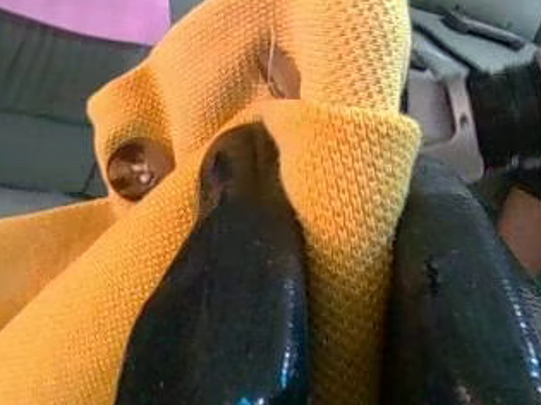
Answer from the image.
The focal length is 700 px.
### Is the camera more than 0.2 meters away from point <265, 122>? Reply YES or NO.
NO

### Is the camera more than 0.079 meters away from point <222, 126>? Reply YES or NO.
YES

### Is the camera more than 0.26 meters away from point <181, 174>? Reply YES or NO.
NO

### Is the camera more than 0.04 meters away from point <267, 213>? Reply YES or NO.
YES

